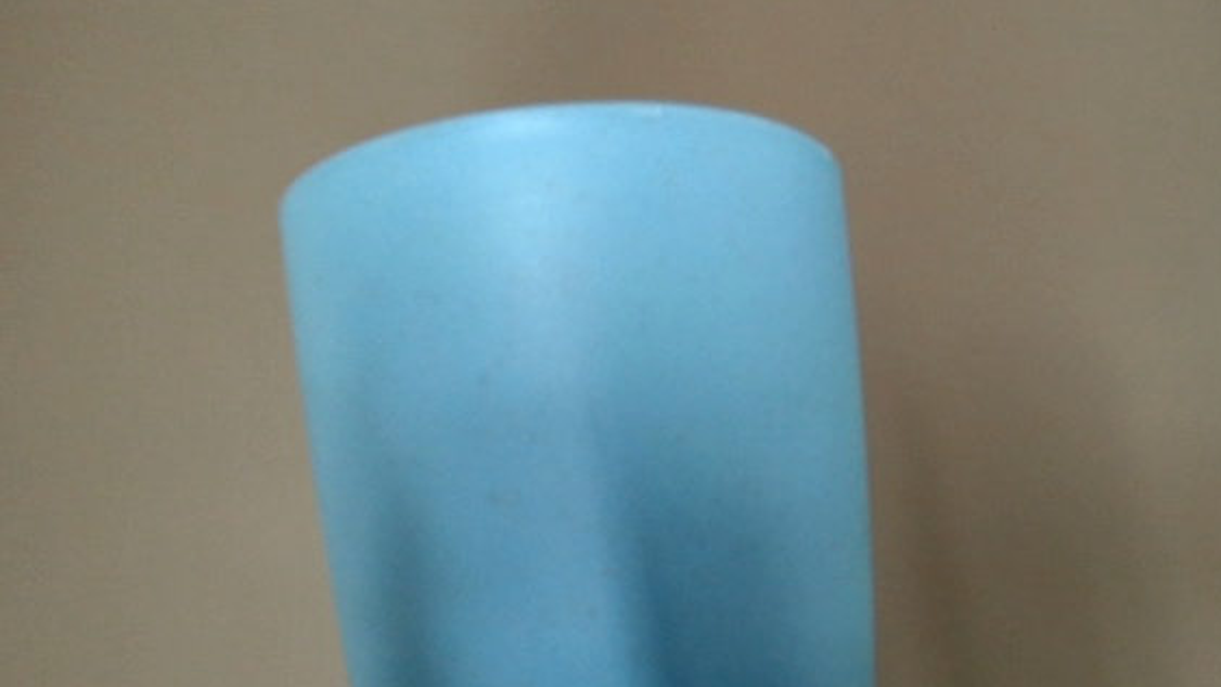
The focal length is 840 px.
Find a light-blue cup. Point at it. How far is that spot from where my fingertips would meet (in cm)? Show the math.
Where the fingertips would meet: pixel (647, 686), depth ≈ 16.4 cm
Light-blue cup: pixel (575, 336), depth ≈ 8.2 cm
Ahead = object depth - fingertip depth = 8.2 - 16.4 = -8.2 cm
Right of the fingertips ≈ -0.2 cm
Down from the fingertips ≈ -6.5 cm
Total distance = √(ahead² + right² + down²) = √((-8.2)² + (-0.2)² + (-6.5)²) = 10.5 cm
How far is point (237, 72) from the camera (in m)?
0.426
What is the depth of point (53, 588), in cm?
38.1
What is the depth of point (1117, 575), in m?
0.443
